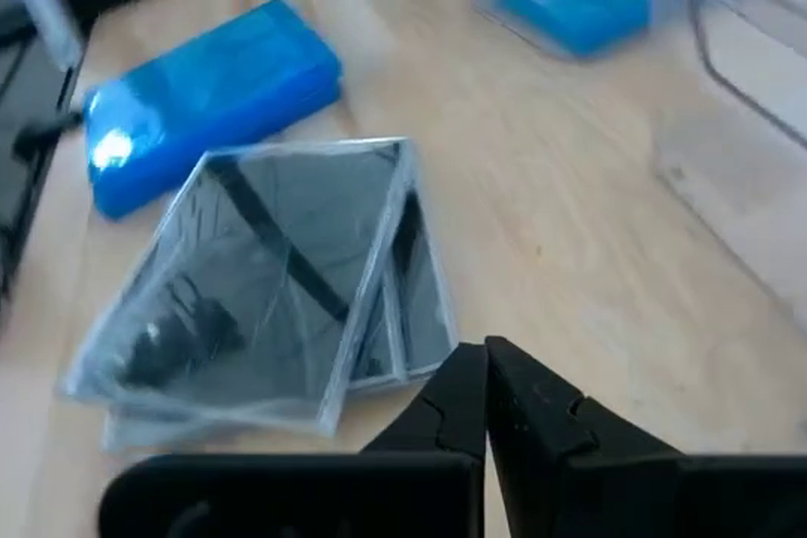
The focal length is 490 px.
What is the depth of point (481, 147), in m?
0.268
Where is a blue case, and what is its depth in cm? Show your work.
Location: (247, 79)
Edges: (89, 161), (324, 43)
Size in the image = √((324 − 89)² + (161 − 43)²) = 263 px
Physical size ≈ 16.8 cm
Distance = focal length × physical size ÷ size in the image = 490 × 16.8 ÷ 263 = 31.3 cm
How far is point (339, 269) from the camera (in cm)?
22.7
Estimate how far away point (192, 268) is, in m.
0.241
